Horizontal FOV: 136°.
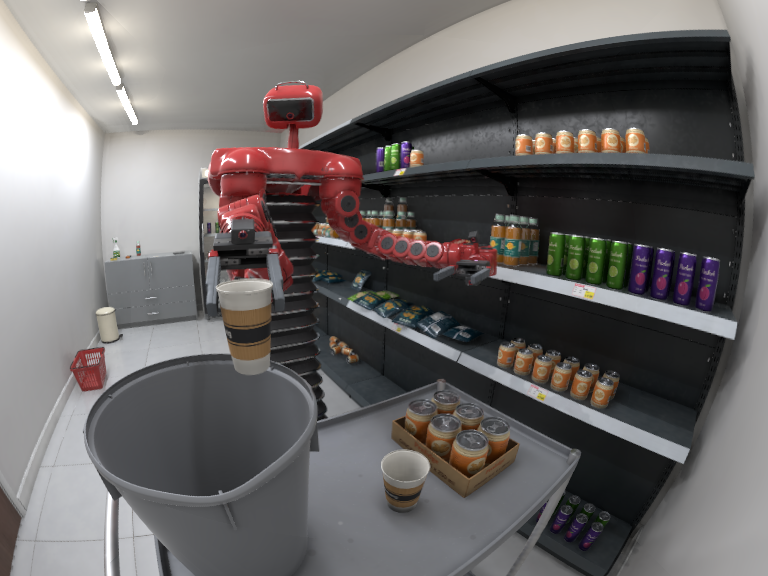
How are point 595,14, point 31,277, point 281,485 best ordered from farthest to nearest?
point 31,277, point 595,14, point 281,485

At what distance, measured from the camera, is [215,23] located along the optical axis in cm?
134.1

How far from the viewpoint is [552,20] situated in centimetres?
102.0

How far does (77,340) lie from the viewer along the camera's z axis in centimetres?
207.2

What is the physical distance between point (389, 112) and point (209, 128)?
11.020ft

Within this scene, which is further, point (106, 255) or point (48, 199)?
point (106, 255)

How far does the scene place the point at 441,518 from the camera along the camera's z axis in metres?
0.432

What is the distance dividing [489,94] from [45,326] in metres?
3.257

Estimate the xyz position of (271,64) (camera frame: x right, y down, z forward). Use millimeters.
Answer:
(-912, -1811, 2070)

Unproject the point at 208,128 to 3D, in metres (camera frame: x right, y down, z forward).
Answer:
(-2.434, -2.212, 3.642)

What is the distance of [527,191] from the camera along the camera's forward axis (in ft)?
4.285

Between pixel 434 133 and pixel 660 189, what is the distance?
1.277m

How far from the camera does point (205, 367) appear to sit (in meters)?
0.419

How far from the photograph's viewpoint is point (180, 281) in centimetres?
351.8

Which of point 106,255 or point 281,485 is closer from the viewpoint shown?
point 281,485

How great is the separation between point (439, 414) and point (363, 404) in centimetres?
160.0

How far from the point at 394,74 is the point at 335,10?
0.742 m

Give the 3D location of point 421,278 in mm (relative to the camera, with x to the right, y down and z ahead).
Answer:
(231, -58, 1977)

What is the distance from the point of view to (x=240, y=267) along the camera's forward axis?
1.334 ft

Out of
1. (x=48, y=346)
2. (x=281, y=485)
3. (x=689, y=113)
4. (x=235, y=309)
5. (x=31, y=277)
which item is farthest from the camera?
(x=48, y=346)

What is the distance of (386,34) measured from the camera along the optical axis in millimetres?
1697

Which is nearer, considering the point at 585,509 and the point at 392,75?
the point at 585,509

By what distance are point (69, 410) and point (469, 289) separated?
9.823 feet
